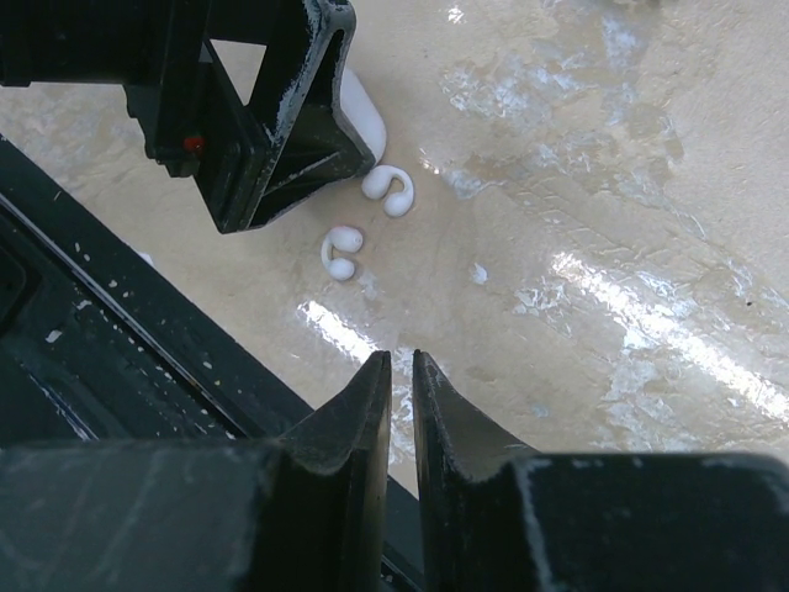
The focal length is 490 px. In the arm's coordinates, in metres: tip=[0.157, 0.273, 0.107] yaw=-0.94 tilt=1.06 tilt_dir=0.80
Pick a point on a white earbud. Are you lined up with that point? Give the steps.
White earbud: pixel (347, 239)
Spot straight below the gripper: (454, 368)
Offset right in the picture ≈ -0.052 m
Offset up in the picture ≈ 0.065 m
Picture right, in the arm's axes = (cos(yaw), sin(yaw)) = (cos(-0.94), sin(-0.94)) = (0.590, -0.808)
Picture up, in the arm's axes = (-sin(yaw), cos(yaw)) = (0.808, 0.590)
Move = offset right × picture right + offset up × picture up = -0.052 × (0.590, -0.808) + 0.065 × (0.808, 0.590) = (0.022, 0.080) m
Target = tip + move = (0.157, 0.273) + (0.022, 0.080) = (0.179, 0.353) m
Length of the move = √(0.022² + 0.080²) = 0.083 m
Lined up (within 0.02 m)? 0.083 ≥ 0.02, so no
